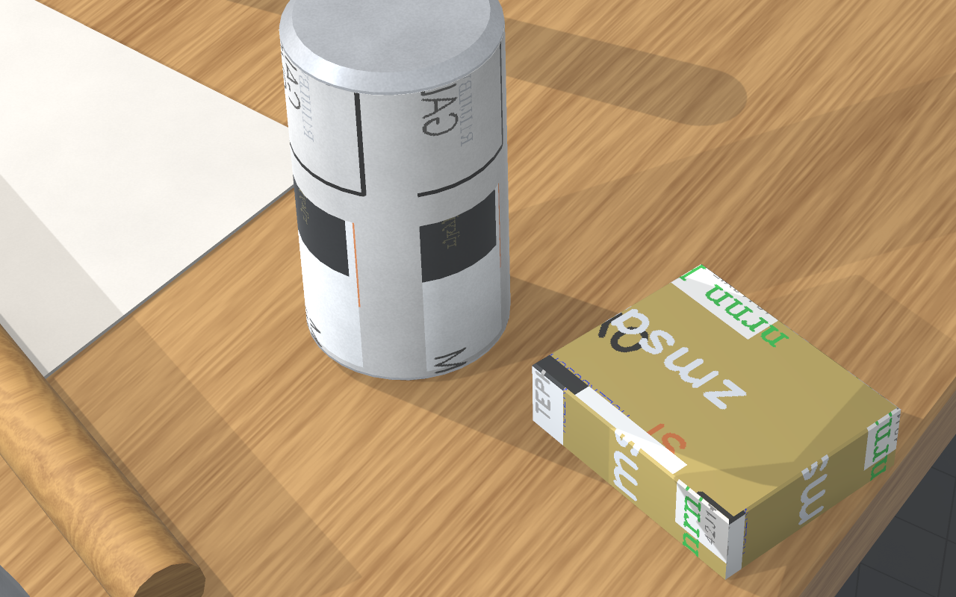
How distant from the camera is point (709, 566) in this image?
2.406 ft

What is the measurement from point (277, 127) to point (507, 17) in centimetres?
10.4

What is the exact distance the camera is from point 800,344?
76.6 centimetres

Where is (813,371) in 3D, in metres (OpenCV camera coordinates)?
(0.101, 0.022, 0.758)

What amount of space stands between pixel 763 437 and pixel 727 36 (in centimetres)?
23.2

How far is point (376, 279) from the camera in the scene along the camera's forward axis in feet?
2.500

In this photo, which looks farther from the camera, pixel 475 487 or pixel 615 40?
pixel 615 40

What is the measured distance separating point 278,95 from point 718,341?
0.217m

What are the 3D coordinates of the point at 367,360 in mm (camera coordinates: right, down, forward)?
(-34, 19, 787)

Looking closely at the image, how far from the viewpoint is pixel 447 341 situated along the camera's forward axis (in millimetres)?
782

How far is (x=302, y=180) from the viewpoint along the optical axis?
29.77 inches

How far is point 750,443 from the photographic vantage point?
736 millimetres

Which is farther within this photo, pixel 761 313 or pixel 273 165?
pixel 273 165

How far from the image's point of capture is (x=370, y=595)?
0.730 metres

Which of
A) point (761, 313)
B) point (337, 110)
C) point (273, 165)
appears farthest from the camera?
point (273, 165)

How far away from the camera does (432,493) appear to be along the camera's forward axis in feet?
2.490

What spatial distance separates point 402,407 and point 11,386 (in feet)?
0.396
